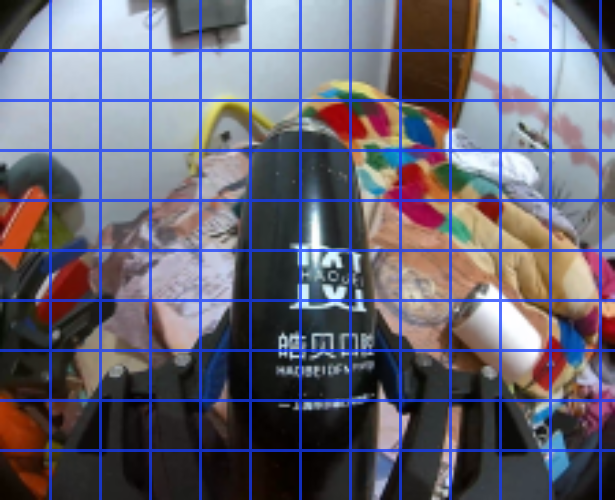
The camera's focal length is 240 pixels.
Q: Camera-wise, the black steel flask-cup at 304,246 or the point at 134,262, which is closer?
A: The black steel flask-cup at 304,246.
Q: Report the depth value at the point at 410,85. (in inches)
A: 80.1 in.
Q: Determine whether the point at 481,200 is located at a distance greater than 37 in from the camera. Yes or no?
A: No.
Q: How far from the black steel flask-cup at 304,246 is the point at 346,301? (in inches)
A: 1.0 in.
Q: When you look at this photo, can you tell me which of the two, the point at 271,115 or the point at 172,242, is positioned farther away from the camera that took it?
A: The point at 271,115.
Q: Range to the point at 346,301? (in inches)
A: 3.3 in.
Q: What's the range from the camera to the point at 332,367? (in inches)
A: 2.8 in.
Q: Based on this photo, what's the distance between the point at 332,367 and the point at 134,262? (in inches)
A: 21.3 in.
